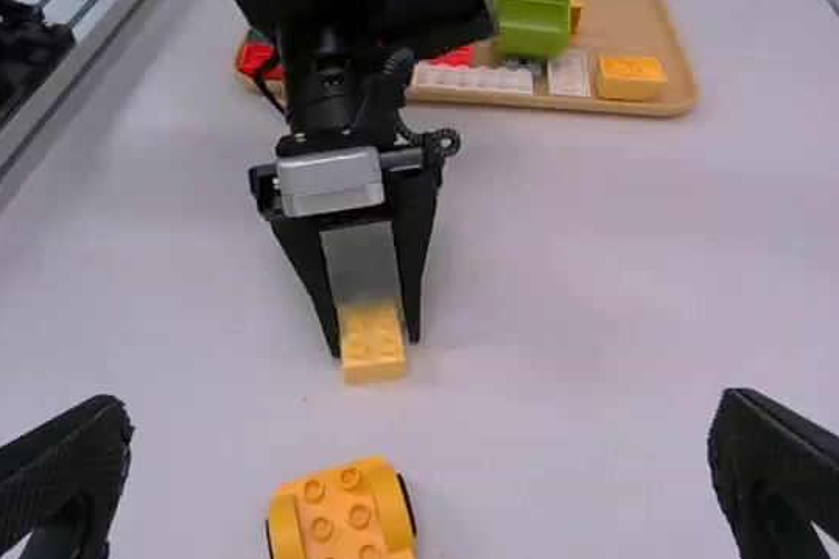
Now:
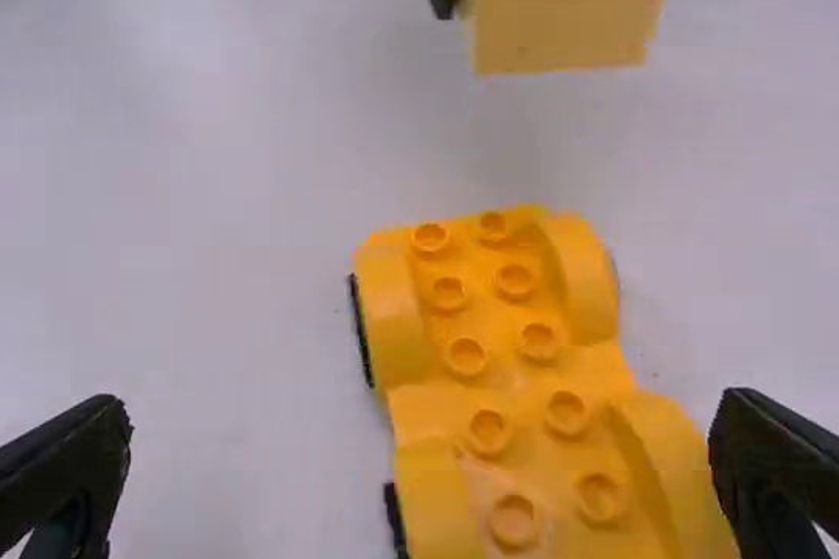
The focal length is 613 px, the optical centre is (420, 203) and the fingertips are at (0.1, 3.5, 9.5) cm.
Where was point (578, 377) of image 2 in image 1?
out of view
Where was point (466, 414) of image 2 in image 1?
out of view
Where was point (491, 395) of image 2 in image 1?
out of view
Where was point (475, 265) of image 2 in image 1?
[337, 507]
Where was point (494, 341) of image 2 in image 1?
[344, 558]
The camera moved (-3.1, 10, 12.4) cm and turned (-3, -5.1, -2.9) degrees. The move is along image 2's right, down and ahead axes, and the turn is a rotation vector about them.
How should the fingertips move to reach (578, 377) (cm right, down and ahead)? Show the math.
Same point in image 1: out of view, so can't triangulate
Depth by eye ≈ 12.8 cm
Right of the camera = (x - centre x) × depth / focal length = (578 - 420) × 12.8 / 613 = 3.3 cm
Down from the camera = (y - centre y) × depth / focal length = (377 - 203) × 12.8 / 613 = 3.6 cm
Offset = (right, down, depth) - fingertips = (3.3, 3.6, 12.8) - (0.1, 3.5, 9.5) = (3.2, 0.1, 3.3) cm
Between the fingers? no
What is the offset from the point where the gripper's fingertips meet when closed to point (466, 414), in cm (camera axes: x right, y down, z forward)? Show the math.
Same point in image 1: out of view, so can't triangulate
Depth by eye ≈ 12.3 cm
Right of the camera = (x - centre x) × depth / focal length = (466 - 420) × 12.3 / 613 = 0.9 cm
Down from the camera = (y - centre y) × depth / focal length = (414 - 203) × 12.3 / 613 = 4.2 cm
Offset = (right, down, depth) - fingertips = (0.9, 4.2, 12.3) - (0.1, 3.5, 9.5) = (0.8, 0.7, 2.8) cm
Between the fingers? no
